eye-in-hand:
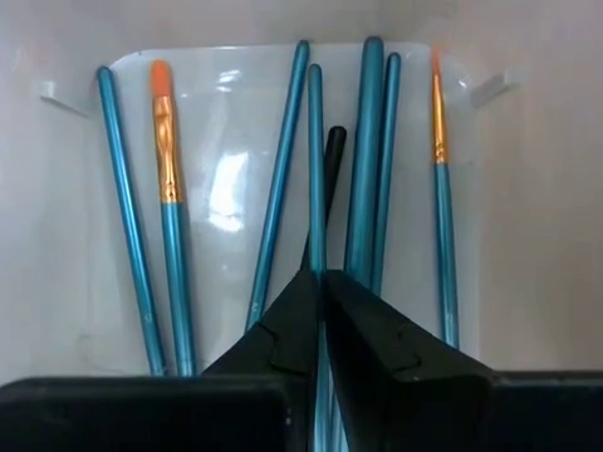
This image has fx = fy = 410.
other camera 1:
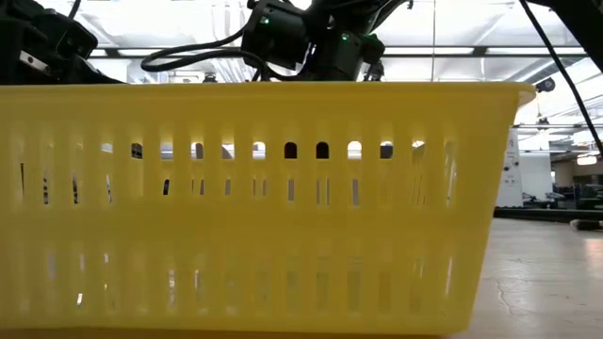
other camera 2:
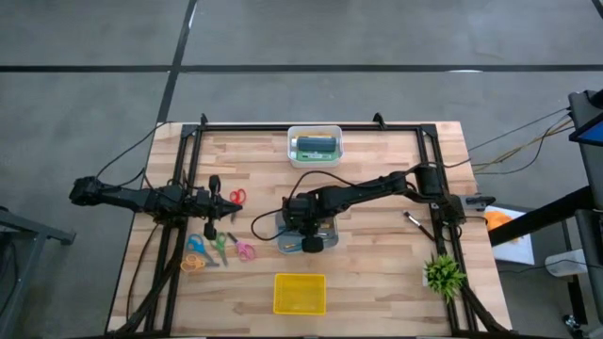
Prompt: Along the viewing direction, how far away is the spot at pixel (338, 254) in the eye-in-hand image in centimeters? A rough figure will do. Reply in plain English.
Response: Estimated at 13 cm.

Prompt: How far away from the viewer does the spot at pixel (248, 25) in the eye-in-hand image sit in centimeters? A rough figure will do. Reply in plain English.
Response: Maybe 12 cm.

